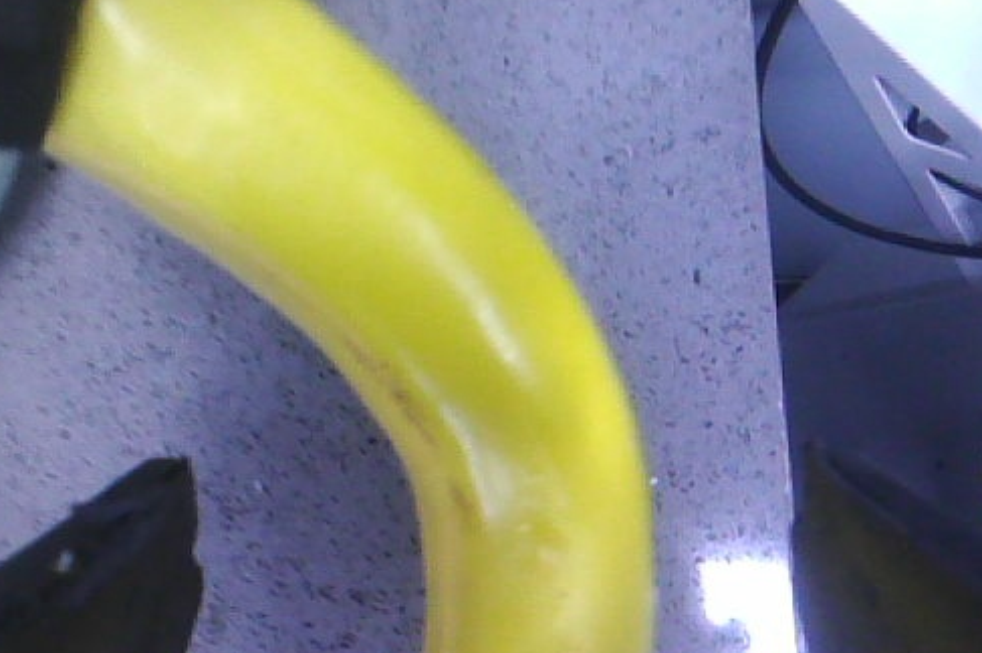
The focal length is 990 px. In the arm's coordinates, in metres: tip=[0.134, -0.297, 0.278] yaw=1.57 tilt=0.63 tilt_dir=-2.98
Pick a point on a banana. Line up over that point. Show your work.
Banana: pixel (450, 369)
Spot straight below the gripper: (505, 567)
Error right in the image ≈ -0.007 m
Error up in the image ≈ 0.027 m
Image right, in the arm's axes = (cos(yaw), sin(yaw)) = (cos(1.57), sin(1.57)) = (0.001, 1.000)
Image up, in the arm's axes = (-sin(yaw), cos(yaw)) = (-1.000, 0.001)
Move = error right × image right + error up × image up = -0.007 × (0.001, 1.000) + 0.027 × (-1.000, 0.001) = (-0.027, -0.007) m
New position = tip + move = (0.134, -0.297) + (-0.027, -0.007) = (0.107, -0.304) m
Length of the move = √((-0.027)² + (-0.007)²) = 0.028 m
Lined up before the move (within 0.02 m)? 0.028 ≥ 0.02, so no
